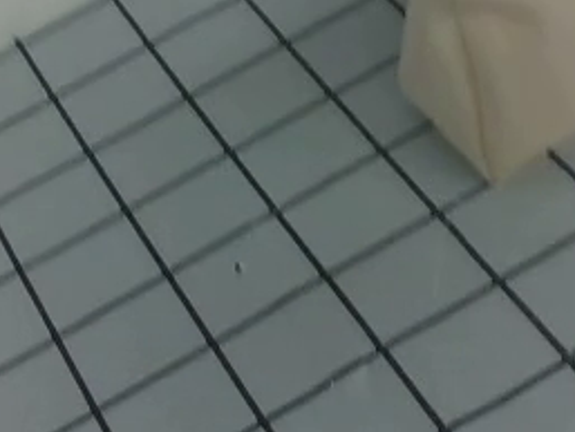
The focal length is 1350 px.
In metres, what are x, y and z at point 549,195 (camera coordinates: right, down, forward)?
(0.100, -0.008, 0.523)

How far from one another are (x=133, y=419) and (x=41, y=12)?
0.793 ft

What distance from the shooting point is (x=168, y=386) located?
50.7 cm

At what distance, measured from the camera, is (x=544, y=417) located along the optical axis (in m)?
0.465

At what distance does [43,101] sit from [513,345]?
0.258 metres

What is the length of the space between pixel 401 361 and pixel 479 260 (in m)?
0.052

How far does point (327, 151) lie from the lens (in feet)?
1.851

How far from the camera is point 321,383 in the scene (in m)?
0.493

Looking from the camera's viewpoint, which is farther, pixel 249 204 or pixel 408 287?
pixel 249 204

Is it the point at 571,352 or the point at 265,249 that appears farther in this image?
the point at 265,249

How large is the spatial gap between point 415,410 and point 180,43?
0.232 meters

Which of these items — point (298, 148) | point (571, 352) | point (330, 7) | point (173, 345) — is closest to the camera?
point (571, 352)

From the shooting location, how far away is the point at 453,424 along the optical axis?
470 mm

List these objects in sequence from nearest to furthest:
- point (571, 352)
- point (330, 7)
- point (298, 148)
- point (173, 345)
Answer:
point (571, 352), point (173, 345), point (298, 148), point (330, 7)

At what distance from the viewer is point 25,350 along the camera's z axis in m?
0.534

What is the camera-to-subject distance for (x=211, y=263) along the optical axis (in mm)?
540

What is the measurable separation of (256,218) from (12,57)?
17.4cm

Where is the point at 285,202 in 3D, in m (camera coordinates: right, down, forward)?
(-0.001, -0.006, 0.552)

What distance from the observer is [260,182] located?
562 mm

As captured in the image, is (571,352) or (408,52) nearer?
(571,352)

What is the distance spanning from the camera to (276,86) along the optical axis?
0.595 m

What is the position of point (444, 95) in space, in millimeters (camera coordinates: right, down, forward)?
(60, -46, 520)

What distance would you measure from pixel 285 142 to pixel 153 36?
0.102 meters
